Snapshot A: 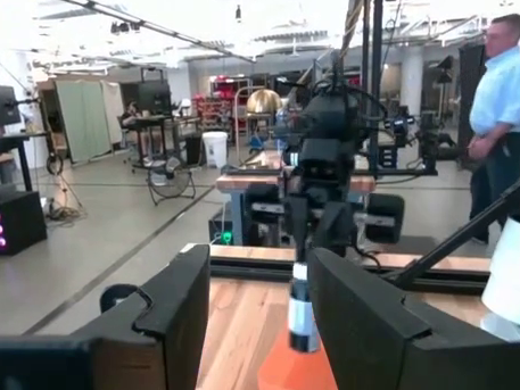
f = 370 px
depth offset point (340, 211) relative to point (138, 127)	-4.63 m.
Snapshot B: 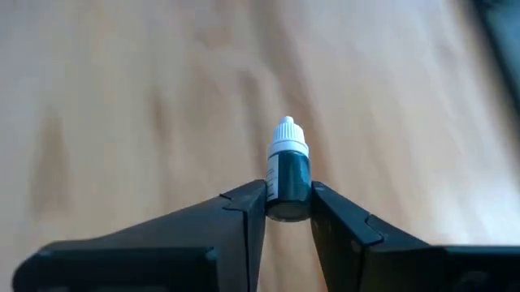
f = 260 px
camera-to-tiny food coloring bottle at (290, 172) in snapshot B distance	0.10 m.
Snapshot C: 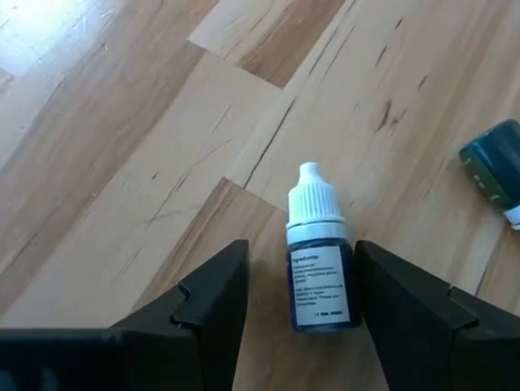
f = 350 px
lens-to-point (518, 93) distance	0.12 m.
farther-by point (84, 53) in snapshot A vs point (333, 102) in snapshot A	4.68 m.
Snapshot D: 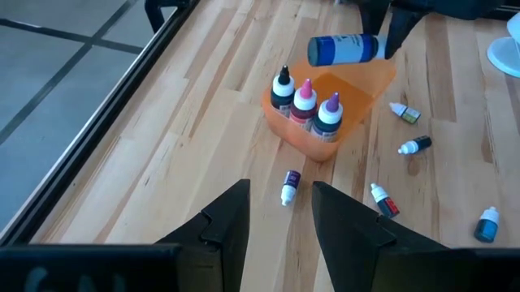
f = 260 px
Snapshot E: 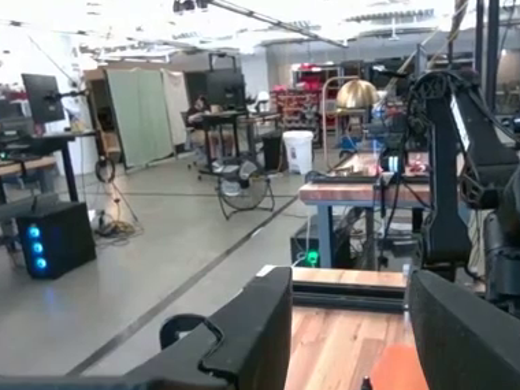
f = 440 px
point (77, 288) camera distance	3.23 m.
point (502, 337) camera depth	0.07 m.
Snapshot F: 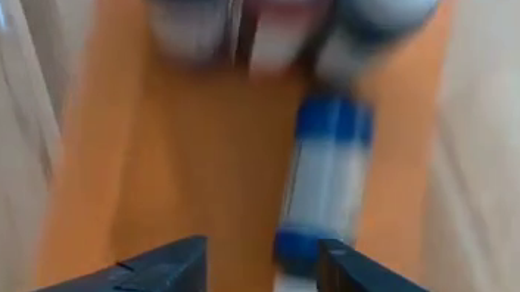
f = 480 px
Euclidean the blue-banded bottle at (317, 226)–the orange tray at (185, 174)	0.07 m.
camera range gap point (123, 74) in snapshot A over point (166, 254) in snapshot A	2.43 m.
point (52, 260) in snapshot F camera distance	0.21 m.
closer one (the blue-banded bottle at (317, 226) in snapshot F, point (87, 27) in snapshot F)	The blue-banded bottle at (317, 226) in snapshot F.
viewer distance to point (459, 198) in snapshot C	0.11 m.
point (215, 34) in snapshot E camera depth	5.63 m.
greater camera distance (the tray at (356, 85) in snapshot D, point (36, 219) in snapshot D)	The tray at (356, 85) in snapshot D.
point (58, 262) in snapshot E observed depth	3.47 m.
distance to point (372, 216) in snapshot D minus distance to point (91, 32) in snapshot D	-1.80 m.
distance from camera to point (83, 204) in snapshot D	0.36 m.
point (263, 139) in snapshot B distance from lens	0.29 m.
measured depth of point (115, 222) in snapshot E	4.44 m.
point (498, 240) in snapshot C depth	0.11 m.
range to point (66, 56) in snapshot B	0.27 m.
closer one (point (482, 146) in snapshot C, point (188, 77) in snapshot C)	Point (482, 146) in snapshot C.
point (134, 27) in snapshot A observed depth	5.16 m.
